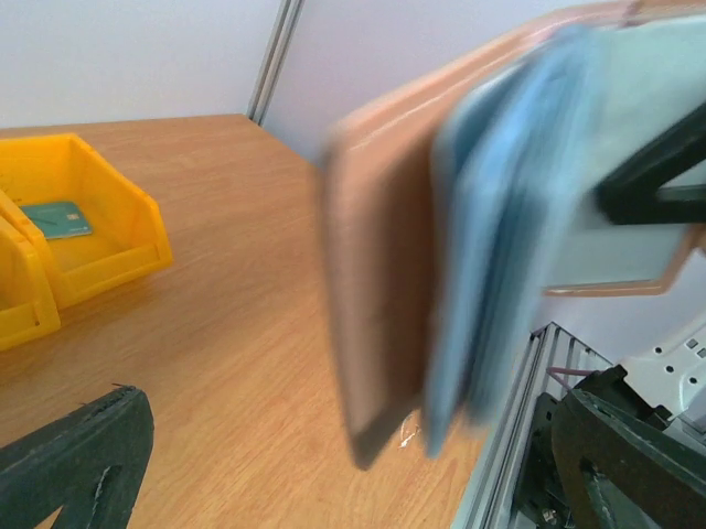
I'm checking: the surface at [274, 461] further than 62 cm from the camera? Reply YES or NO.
NO
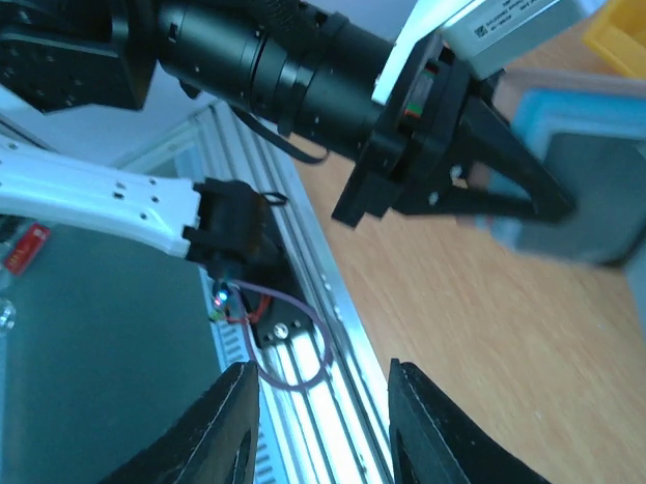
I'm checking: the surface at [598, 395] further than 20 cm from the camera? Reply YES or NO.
YES
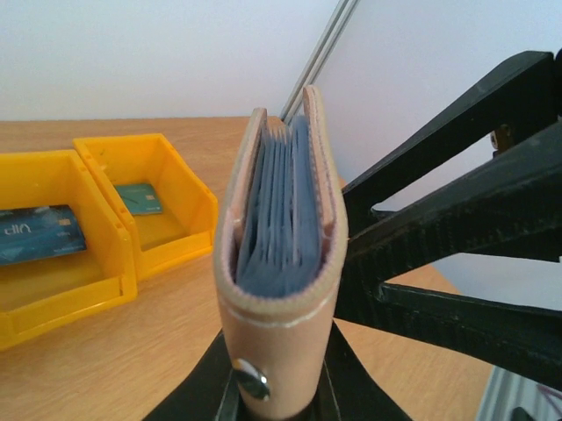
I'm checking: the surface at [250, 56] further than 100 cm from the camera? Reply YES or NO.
NO
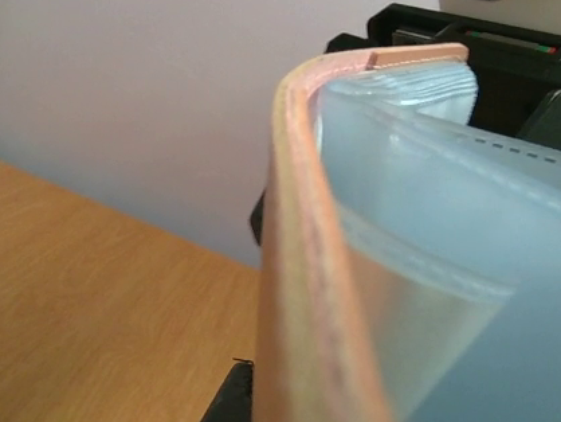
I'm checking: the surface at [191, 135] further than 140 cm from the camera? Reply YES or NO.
NO
